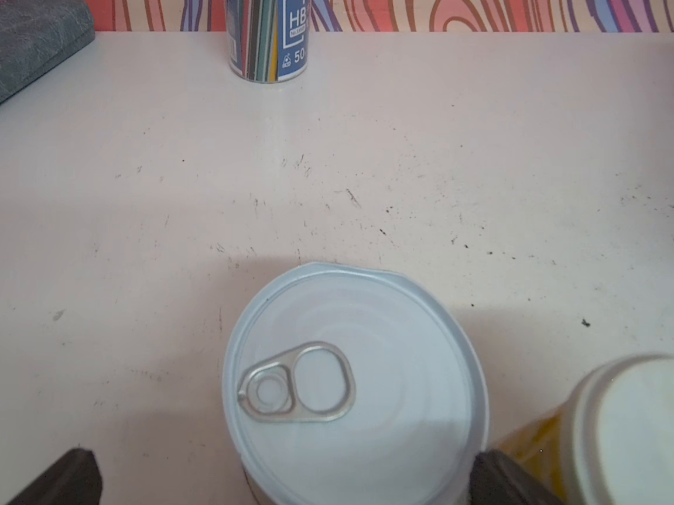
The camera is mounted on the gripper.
- closest to lens, the tabbed can @ (351, 396) or the desk @ (82, 209): tabbed can
- depth reading for the pencil tube @ (270, 28) (inches): 11.0
- distance the tabbed can @ (351, 396) to the pencil tube @ (270, 28) (inches): 10.1
- distance camera to point (620, 199) (inches): 10.5
- point (522, 184) range from camera (inches): 10.6
- point (391, 362) distance from lens (inches): 4.7
- sensor-to-point (382, 201) distance (inches): 9.7
- deeper object, point (154, 131) vs point (266, 404): point (154, 131)
